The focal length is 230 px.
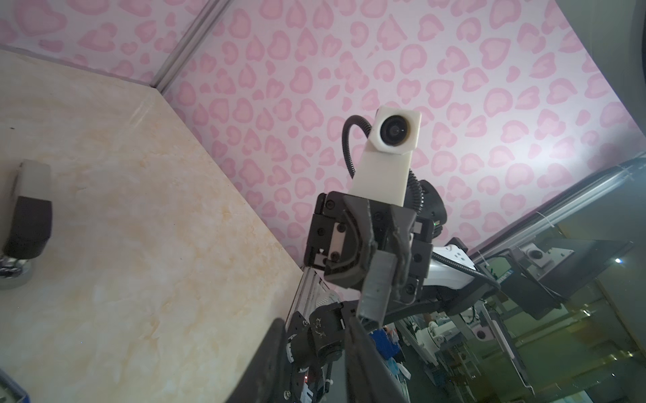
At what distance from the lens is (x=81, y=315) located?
0.27m

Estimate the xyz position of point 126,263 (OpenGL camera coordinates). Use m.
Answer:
(-0.287, -0.089, -0.344)

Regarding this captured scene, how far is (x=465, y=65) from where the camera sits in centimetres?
59.9

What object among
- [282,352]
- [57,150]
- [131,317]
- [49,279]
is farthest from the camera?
[57,150]

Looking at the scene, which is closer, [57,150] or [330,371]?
[57,150]

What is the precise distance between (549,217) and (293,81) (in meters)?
0.81

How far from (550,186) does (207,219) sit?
923 millimetres

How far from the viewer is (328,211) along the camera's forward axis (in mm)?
193

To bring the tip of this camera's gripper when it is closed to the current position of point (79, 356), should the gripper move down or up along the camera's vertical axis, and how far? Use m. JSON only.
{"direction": "down", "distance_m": 0.113}

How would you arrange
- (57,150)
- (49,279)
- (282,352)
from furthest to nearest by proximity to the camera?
(57,150)
(49,279)
(282,352)

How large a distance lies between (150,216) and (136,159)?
0.14 metres

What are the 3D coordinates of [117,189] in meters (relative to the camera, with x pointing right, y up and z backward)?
(-0.351, 0.019, -0.403)

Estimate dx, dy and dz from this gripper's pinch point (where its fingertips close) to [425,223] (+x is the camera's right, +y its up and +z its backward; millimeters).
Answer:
(97, 33, -102)

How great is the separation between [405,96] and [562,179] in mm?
480

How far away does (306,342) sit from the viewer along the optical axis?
45.9cm

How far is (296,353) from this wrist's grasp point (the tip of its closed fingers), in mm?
442

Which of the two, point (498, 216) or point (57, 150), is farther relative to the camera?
point (498, 216)

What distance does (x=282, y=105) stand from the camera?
699 mm

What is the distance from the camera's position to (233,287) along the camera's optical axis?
482 mm

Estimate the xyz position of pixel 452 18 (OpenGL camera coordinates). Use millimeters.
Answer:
(356, 438, -580)

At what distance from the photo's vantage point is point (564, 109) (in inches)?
23.13

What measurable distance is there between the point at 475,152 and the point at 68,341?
2.866 ft

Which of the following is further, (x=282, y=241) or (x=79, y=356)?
(x=282, y=241)

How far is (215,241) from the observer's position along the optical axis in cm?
51.7

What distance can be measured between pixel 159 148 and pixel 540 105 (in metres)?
0.98

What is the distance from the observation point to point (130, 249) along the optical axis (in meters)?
0.36

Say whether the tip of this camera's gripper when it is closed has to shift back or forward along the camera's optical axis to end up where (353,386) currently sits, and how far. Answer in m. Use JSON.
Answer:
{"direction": "back", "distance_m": 0.019}
